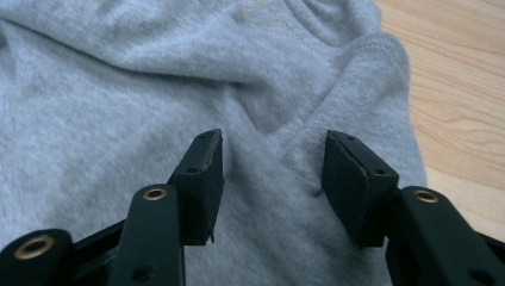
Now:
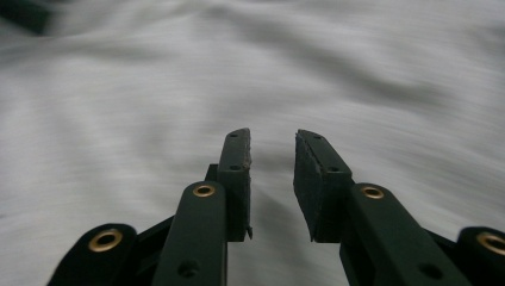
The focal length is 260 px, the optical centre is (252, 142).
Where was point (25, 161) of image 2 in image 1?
out of view
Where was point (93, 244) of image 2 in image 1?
on the gripper
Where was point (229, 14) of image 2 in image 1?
out of view
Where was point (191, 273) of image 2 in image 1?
on the gripper
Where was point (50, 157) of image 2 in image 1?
out of view
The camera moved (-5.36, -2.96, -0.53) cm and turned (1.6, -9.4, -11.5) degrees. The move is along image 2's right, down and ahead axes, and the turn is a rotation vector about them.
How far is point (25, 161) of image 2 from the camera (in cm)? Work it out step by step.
Match in image 1: out of view, so can't triangulate
Depth by eye: about 14.1 cm
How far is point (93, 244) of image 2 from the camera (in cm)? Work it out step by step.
Match in image 1: it moves with the camera, so can't triangulate
Depth by eye: about 5.7 cm
